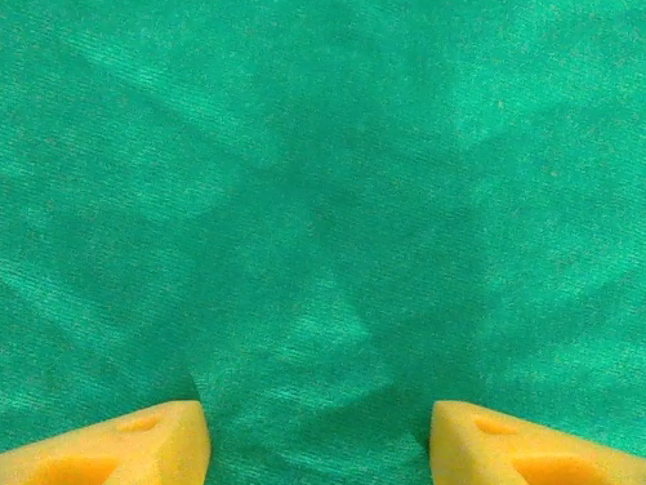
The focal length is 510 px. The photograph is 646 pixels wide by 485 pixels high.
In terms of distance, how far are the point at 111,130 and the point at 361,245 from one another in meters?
0.05

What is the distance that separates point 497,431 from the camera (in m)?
0.08

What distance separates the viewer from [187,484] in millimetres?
83

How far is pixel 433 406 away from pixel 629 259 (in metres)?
0.05

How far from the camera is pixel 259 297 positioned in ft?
0.30

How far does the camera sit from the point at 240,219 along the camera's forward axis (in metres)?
0.09

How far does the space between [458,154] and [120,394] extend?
75mm

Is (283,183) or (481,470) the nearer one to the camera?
(481,470)

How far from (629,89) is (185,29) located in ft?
0.28

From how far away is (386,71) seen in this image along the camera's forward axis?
94 mm

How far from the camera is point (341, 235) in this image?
0.09 m

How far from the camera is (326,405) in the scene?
9.1 cm

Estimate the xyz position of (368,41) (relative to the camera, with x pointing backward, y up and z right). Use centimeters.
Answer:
(-9.4, 3.7, 0.8)

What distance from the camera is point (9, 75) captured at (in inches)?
3.52

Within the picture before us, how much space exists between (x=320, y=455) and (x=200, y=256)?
1.65 inches

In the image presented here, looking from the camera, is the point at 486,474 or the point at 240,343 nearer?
the point at 486,474

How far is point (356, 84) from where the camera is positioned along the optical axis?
9.3 cm

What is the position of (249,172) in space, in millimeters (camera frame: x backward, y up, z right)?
(-92, 13, -13)

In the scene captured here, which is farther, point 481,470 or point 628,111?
point 628,111

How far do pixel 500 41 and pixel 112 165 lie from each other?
0.248 ft

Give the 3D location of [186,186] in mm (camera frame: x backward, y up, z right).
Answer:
(-91, 10, -25)
